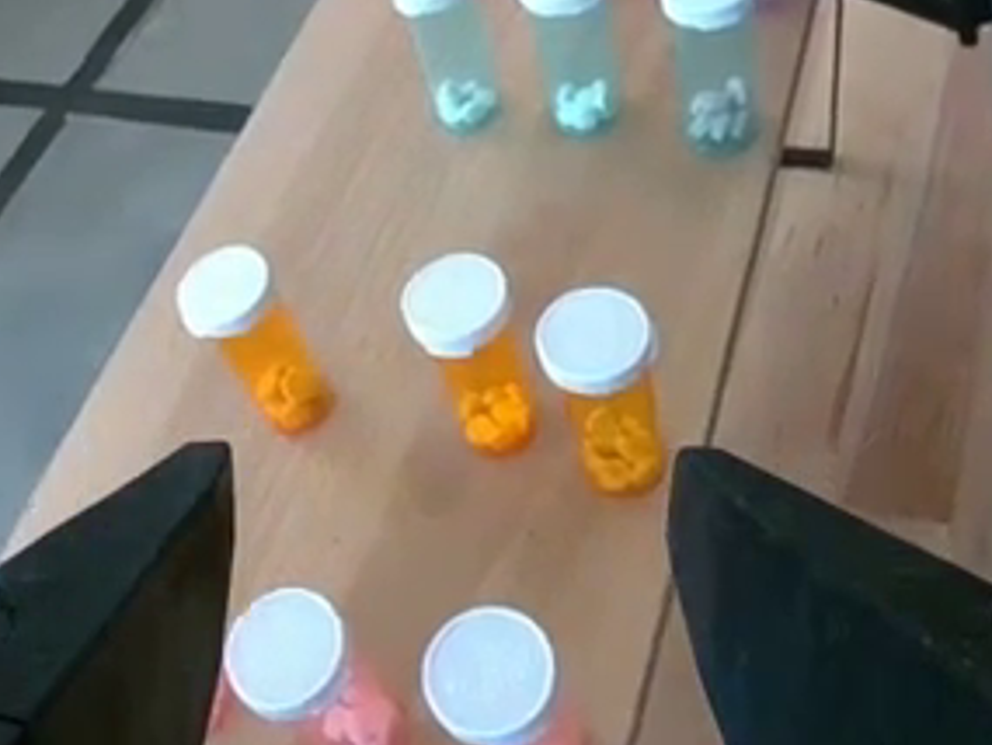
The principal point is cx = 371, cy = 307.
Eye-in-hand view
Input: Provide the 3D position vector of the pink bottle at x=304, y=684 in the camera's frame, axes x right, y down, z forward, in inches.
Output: (-0.5, 3.1, 9.2)
